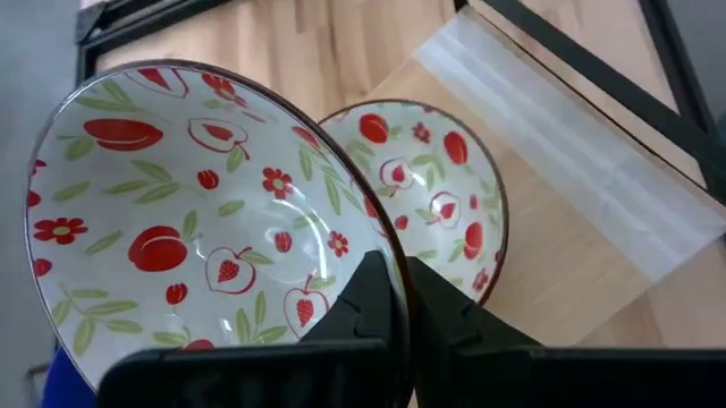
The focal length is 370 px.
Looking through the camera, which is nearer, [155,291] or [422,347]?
[422,347]

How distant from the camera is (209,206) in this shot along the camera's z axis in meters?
0.153

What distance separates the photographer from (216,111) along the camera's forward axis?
0.405 ft

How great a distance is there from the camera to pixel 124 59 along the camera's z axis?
571mm

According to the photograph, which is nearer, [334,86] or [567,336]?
[567,336]

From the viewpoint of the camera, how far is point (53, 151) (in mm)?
129

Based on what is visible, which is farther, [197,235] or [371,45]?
[371,45]

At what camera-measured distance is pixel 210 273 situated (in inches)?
6.13

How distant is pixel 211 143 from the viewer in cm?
13.5

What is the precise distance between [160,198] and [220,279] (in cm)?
4.1

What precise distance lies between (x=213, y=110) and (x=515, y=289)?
18.4 centimetres

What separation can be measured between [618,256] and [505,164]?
79 mm

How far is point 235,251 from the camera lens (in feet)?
0.507

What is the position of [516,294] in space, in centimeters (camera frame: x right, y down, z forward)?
(8.8, 5.0, 21.3)

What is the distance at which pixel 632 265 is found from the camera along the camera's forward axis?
7.65 inches

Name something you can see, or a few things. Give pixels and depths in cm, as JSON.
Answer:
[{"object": "white floral mini bowl", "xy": [194, 215], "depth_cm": 15.4}]

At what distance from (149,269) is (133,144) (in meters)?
0.053

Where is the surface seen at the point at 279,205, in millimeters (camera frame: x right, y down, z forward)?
(-34, -1, 144)
